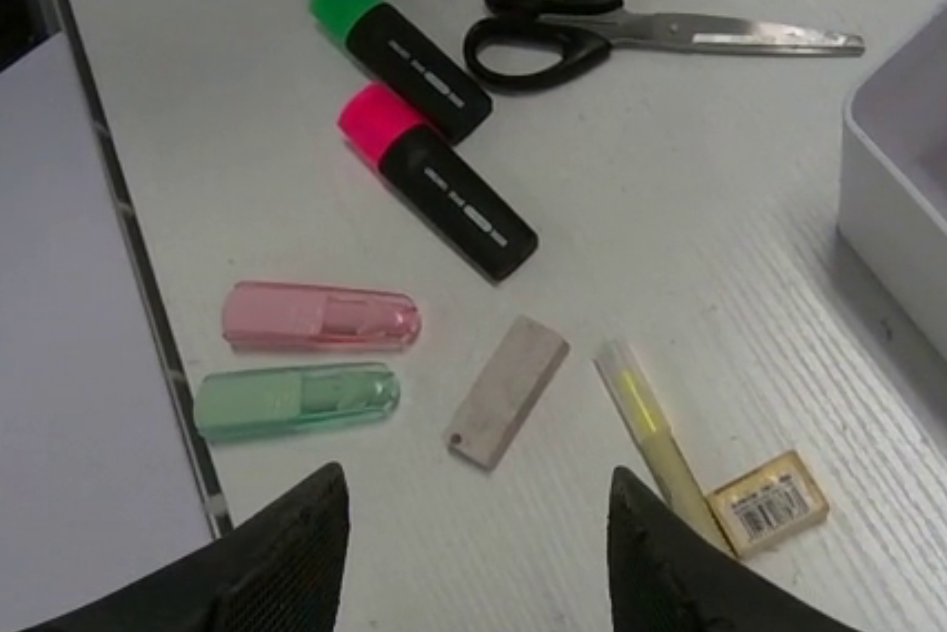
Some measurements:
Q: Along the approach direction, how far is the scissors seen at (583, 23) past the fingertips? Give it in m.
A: 0.259 meters
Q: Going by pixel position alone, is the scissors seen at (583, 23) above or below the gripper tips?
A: above
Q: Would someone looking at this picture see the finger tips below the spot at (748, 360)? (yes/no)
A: yes
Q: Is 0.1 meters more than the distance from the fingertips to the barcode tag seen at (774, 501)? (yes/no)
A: no
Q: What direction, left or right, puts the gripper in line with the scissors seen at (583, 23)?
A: right
